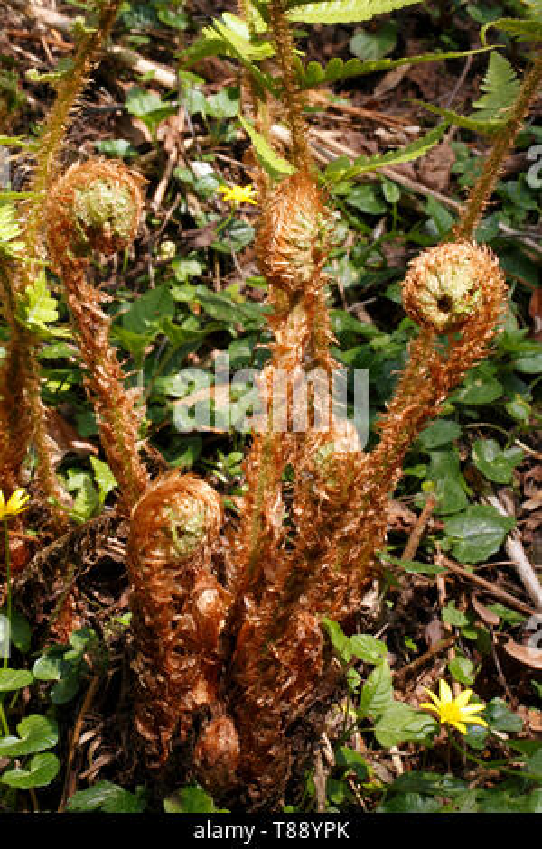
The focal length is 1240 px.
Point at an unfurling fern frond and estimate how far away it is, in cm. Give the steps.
Pixel: (497, 89)
Opposite edges: (490, 120), (504, 58)
Apparent size = √((504 - 490)² + (120 - 58)²) = 64 px
Real size ≈ 3.7 cm
Depth = focal length × real size / apparent size = 1240 × 3.7 / 64 = 71.7 cm
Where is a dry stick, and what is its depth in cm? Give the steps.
Pixel: (76, 741)
Opposite edges: (60, 811), (96, 674)
Apparent size = √((96 - 60)² + (811 - 674)²) = 142 px
Real size ≈ 8.2 cm
Depth = focal length × real size / apparent size = 1240 × 8.2 / 142 = 71.6 cm
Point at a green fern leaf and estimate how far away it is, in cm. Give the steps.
Pixel: (367, 67)
Opposite edges: (299, 76), (492, 49)
Apparent size = √((492 - 299)² + (76 - 49)²) = 195 px
Real size ≈ 9.7 cm
Depth = focal length × real size / apparent size = 1240 × 9.7 / 195 = 61.7 cm
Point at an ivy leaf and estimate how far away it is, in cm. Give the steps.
Pixel: (105, 799)
Opposite edges: (71, 799), (143, 802)
Apparent size = √((143 - 71)² + (802 - 799)²) = 72 px
Real size ≈ 3.9 cm
Depth = focal length × real size / apparent size = 1240 × 3.9 / 72 = 67.2 cm
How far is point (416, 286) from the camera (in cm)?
60.6
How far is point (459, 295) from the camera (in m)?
0.60
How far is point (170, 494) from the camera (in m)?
0.59
